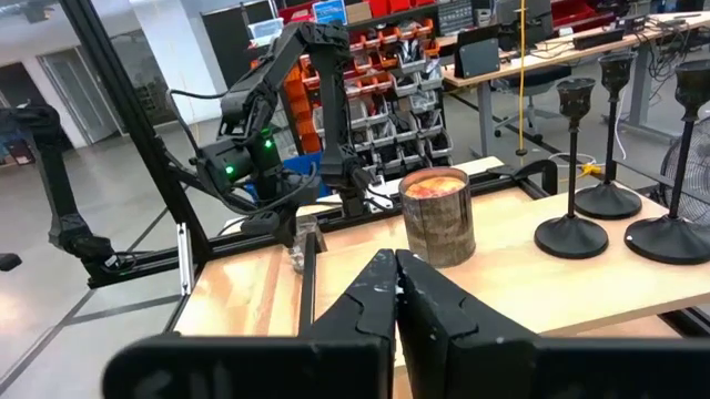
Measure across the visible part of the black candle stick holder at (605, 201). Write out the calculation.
True size ≈ 17.4 cm
Edges: (607, 54), (607, 218)
Size in the image = 218 - 54 = 164 px
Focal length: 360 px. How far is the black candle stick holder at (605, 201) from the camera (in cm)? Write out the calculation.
Depth = focal length × true size / size in the image = 360 × 17.4 / 164 = 38.2 cm
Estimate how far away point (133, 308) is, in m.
2.163
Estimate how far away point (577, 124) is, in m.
0.324
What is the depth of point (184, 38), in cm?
491.7
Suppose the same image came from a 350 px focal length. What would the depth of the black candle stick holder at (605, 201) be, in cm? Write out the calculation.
Depth = focal length × true size / size in the image = 350 × 17.4 / 164 = 37.1 cm
